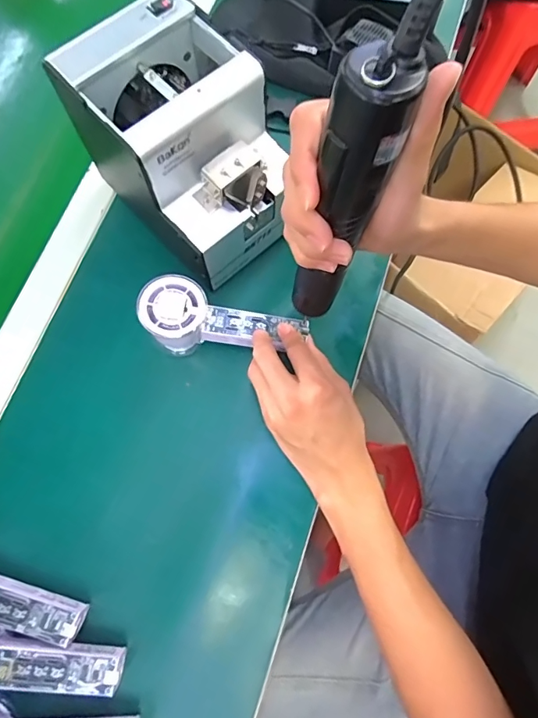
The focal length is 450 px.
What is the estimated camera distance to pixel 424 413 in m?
0.597

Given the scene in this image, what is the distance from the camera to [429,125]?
7.93 inches

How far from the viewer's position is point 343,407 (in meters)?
0.357

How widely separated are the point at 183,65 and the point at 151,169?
134 millimetres

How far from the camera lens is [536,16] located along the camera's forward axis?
993 millimetres

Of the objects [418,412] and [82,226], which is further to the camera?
[418,412]

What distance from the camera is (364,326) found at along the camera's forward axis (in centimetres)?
43.8

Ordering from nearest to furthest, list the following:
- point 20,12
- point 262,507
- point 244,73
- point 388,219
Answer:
point 388,219 → point 244,73 → point 262,507 → point 20,12

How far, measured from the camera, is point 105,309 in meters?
0.445

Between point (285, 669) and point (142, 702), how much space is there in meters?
0.220

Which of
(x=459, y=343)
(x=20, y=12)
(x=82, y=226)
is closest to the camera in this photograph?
(x=82, y=226)

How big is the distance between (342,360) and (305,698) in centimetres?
39.8

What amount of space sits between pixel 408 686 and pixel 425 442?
311mm

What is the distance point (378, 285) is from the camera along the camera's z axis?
44.9 cm

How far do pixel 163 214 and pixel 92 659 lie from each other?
0.351 m

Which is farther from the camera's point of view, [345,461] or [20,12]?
[20,12]

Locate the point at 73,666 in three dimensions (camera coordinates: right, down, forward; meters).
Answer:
(-0.143, 0.226, 0.328)

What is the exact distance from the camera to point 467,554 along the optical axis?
0.481 metres

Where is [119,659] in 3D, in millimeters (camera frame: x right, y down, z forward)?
(-113, 226, 337)

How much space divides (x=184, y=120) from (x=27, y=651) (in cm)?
40.9

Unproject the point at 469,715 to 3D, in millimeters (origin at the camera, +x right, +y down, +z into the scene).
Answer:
(141, 250, 310)

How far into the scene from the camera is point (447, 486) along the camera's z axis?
0.555 meters

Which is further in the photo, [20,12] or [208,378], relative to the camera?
[20,12]
